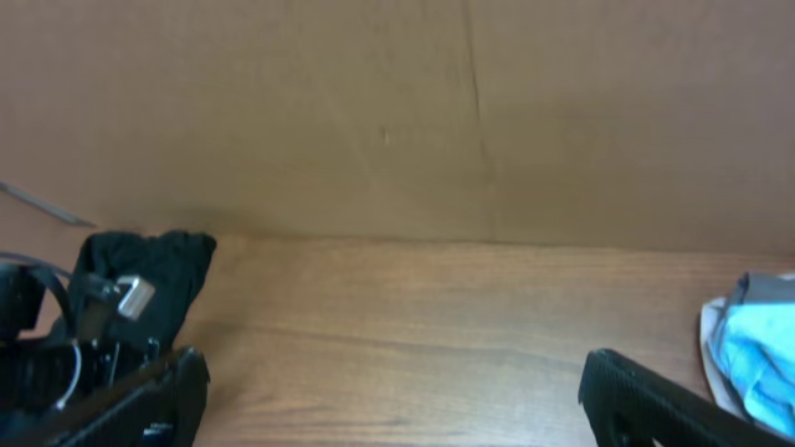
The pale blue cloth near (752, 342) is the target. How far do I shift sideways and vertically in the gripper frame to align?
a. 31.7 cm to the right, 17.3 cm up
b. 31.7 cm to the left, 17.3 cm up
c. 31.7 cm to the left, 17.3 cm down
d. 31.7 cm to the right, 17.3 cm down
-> d.
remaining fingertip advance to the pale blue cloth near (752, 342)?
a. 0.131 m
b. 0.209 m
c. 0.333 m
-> b.
